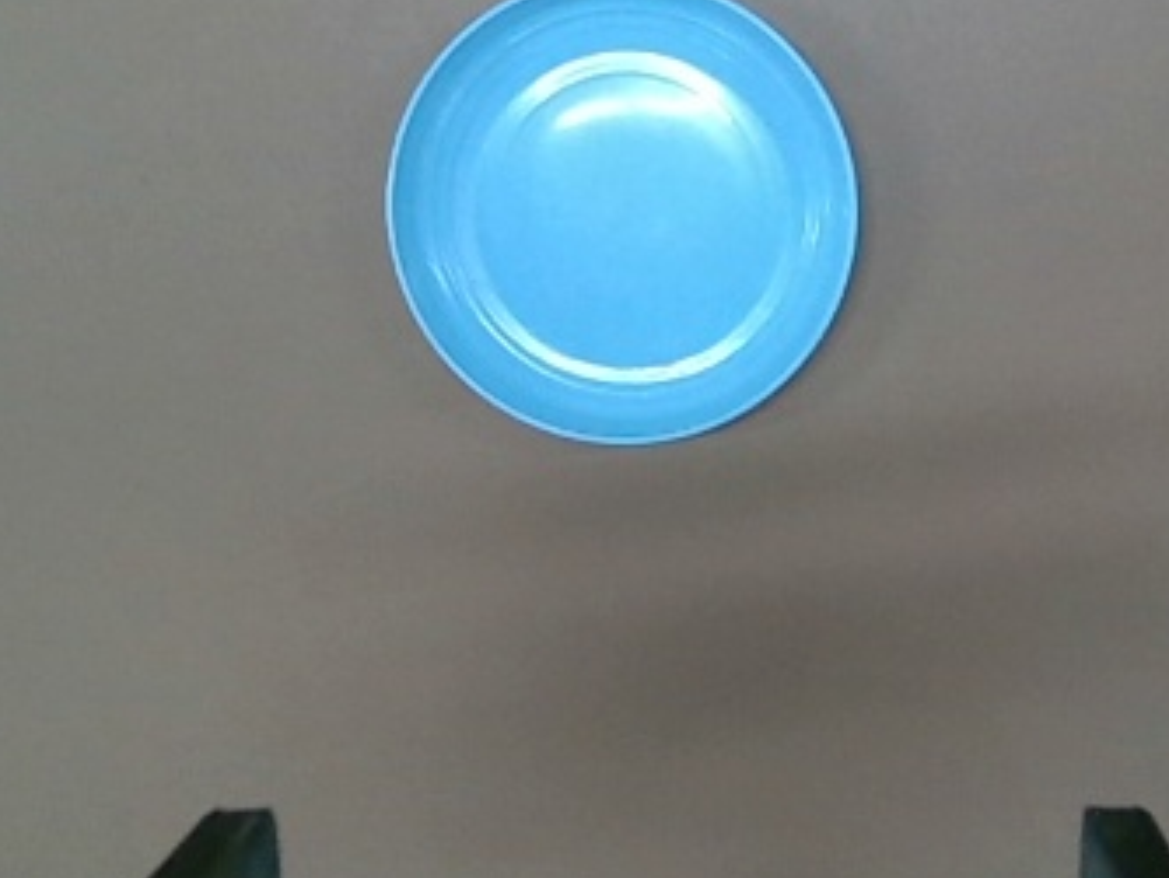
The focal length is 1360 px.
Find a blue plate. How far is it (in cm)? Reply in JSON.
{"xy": [624, 204], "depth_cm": 58.6}
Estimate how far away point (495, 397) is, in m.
0.580
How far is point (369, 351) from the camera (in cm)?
60.2
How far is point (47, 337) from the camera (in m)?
0.605
